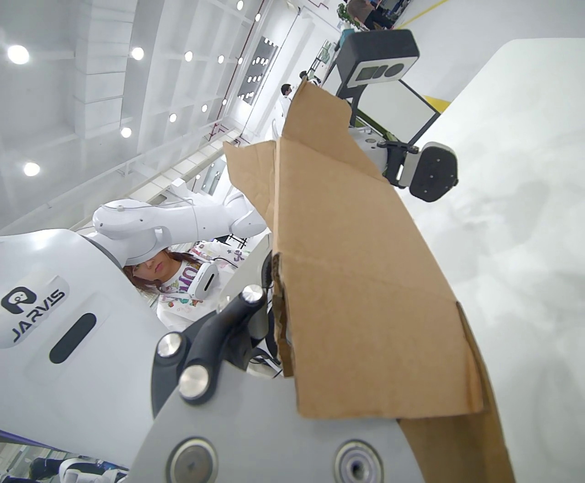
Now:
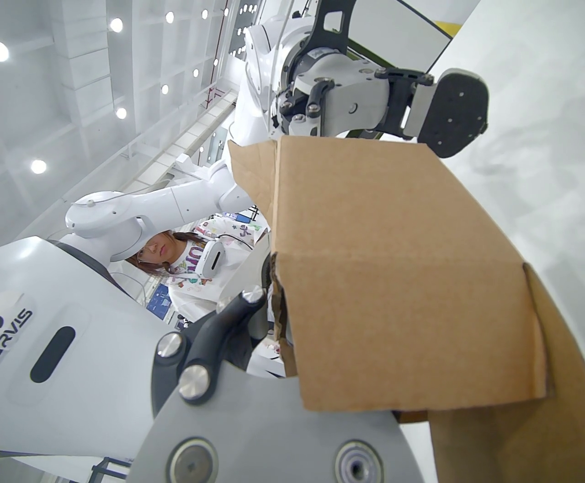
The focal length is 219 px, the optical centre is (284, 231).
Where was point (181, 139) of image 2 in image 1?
[179, 165]
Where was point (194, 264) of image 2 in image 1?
[186, 284]
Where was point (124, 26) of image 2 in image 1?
[144, 55]
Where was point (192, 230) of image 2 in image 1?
[187, 251]
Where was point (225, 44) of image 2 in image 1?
[235, 88]
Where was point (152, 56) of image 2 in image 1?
[166, 87]
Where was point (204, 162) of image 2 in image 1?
[198, 189]
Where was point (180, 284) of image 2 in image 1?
[170, 304]
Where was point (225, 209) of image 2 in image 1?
[234, 232]
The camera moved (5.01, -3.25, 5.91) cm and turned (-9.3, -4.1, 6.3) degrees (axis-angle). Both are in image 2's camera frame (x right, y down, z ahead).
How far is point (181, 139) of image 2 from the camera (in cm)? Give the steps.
Same point in image 1: (179, 165)
Lens distortion: small
Without the rotation = (179, 165) rotated by (9.3, 4.1, -6.3) degrees = (183, 139)
Parallax in x = 183 - 181 = 2 px, too small to triangulate
Depth by eye ~ 600.4 cm
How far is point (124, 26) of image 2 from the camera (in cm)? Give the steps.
Same point in image 1: (144, 55)
Lens distortion: too large to triangulate
Depth by eye ~ 353.0 cm
